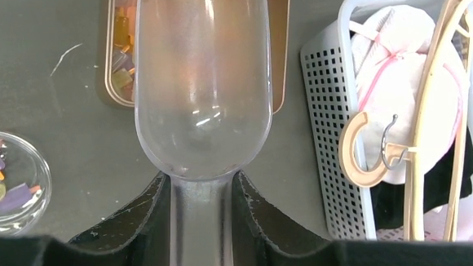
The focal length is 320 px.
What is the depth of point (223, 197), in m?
0.125
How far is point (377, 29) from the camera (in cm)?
36.5
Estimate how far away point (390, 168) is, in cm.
30.9
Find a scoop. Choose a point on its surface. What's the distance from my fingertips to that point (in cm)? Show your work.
Where the fingertips would meet: at (204, 177), depth: about 14.9 cm
Scoop: at (204, 90), depth: about 13.6 cm
Forward = object depth - fingertip depth = 13.6 - 14.9 = -1.3 cm
Right of the fingertips: about 0.0 cm
Down from the fingertips: about -3.9 cm
Straight-line distance = sqrt(forward^2 + right^2 + down^2) = sqrt((-1.3)^2 + 0.0^2 + (-3.9)^2) = 4.1 cm
